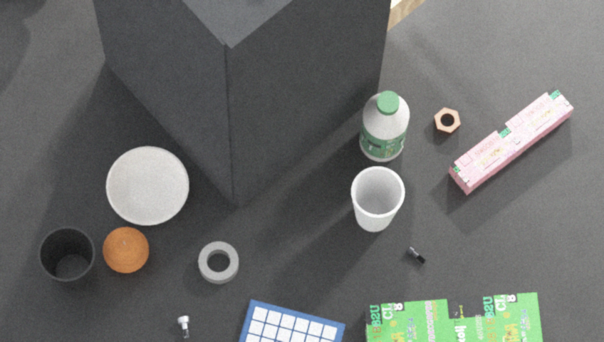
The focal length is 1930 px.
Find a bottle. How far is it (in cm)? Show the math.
Location: (384, 126)
Edge pixels: (362, 122), (406, 129)
Span in pixels = √((406 − 362)² + (129 − 122)²) = 45 px
Actual span ≈ 5.9 cm
Distance = focal length × actual span / span in pixels = 1930 × 5.9 / 45 = 253.0 cm
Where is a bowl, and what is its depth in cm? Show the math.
Location: (147, 185)
Edge pixels: (106, 185), (188, 185)
Span in pixels = 188 − 106 = 82 px
Actual span ≈ 11.0 cm
Distance = focal length × actual span / span in pixels = 1930 × 11.0 / 82 = 258.9 cm
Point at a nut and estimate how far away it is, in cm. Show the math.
Location: (449, 115)
Edge pixels: (434, 118), (459, 126)
Span in pixels = √((459 − 434)² + (126 − 118)²) = 26 px
Actual span ≈ 3.7 cm
Distance = focal length × actual span / span in pixels = 1930 × 3.7 / 26 = 274.7 cm
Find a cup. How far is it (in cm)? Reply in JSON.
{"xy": [377, 197], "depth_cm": 261.1}
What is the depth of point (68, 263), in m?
2.580
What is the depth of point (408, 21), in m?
2.701
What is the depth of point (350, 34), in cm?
233.4
